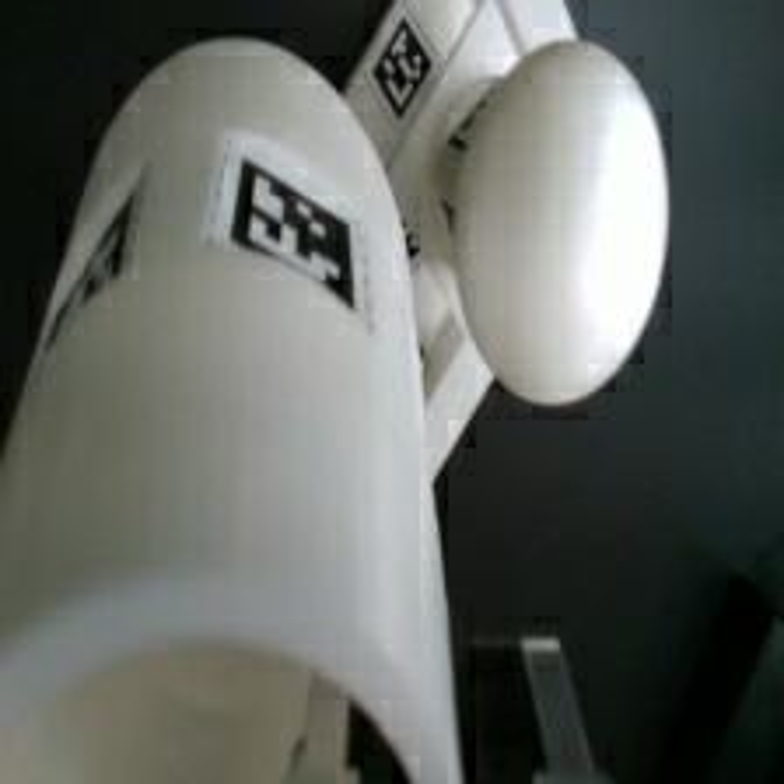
the white bulb width (real): 54 millimetres
the white bulb z-depth: 140 millimetres
